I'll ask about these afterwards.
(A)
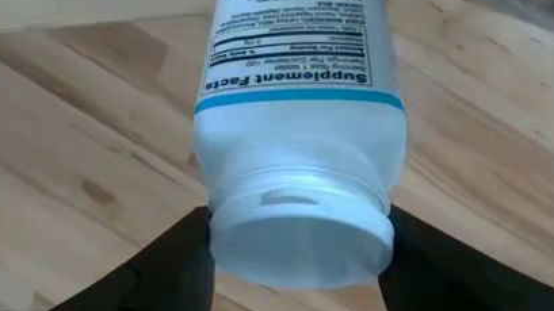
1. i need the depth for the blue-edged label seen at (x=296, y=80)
approx. 0.091 m
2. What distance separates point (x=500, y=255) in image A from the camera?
approx. 0.338 m
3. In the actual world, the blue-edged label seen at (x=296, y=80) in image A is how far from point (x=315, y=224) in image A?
approx. 0.030 m
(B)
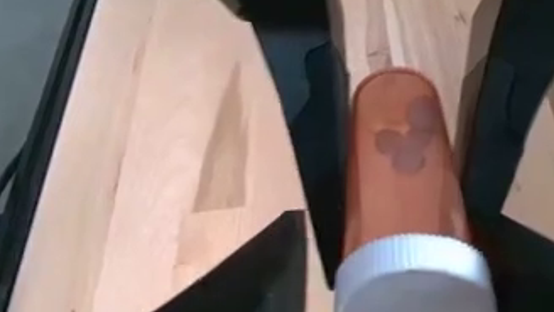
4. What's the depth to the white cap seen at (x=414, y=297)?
approx. 0.086 m
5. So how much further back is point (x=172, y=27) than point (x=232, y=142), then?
approx. 0.075 m
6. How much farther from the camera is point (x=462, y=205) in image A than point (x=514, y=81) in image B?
0.226 m
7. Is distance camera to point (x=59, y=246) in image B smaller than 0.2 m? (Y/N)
N
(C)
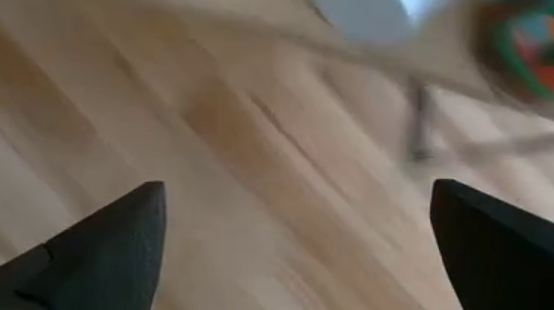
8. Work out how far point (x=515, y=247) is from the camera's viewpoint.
approx. 0.079 m
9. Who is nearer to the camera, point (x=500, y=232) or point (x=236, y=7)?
point (x=500, y=232)
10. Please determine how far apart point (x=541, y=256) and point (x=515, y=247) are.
approx. 0.006 m
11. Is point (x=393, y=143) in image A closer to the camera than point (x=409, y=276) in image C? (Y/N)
Y
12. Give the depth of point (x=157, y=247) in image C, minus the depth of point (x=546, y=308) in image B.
0.028 m
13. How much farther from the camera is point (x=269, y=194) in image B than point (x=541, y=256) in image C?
0.246 m
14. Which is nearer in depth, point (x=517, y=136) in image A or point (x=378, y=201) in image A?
point (x=378, y=201) in image A
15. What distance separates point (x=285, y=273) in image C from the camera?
approx. 0.319 m
